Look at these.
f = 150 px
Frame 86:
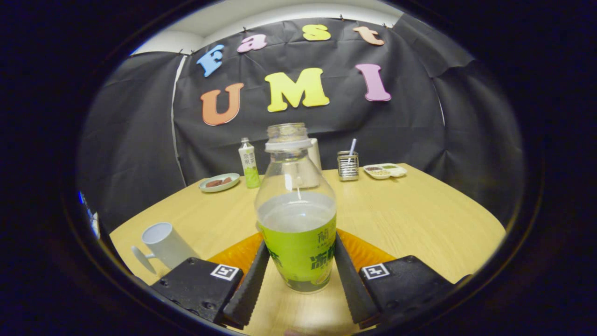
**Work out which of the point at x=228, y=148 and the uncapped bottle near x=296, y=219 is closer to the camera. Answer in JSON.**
{"value": "uncapped bottle near x=296, y=219"}

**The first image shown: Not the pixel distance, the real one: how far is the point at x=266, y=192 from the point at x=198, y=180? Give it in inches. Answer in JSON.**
{"value_in": 41}

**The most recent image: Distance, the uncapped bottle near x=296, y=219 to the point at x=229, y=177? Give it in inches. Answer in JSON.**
{"value_in": 29}

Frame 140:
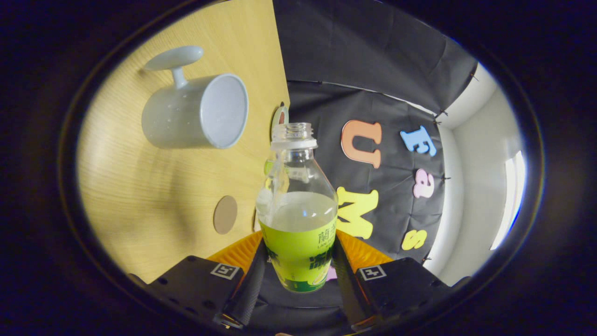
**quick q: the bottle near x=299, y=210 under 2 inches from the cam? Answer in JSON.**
{"value": false}

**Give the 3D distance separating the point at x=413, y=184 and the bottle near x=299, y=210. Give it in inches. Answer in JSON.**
{"value_in": 41}

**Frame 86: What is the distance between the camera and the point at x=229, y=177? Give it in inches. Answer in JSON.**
{"value_in": 28}

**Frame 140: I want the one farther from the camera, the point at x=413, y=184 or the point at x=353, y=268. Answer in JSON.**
{"value": "point at x=413, y=184"}

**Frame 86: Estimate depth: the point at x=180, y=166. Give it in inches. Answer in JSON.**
{"value_in": 33}

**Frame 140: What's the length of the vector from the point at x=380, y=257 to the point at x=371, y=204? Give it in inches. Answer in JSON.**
{"value_in": 32}

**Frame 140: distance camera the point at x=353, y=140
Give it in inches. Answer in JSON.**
{"value_in": 33}

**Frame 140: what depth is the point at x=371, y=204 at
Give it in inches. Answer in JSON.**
{"value_in": 31}

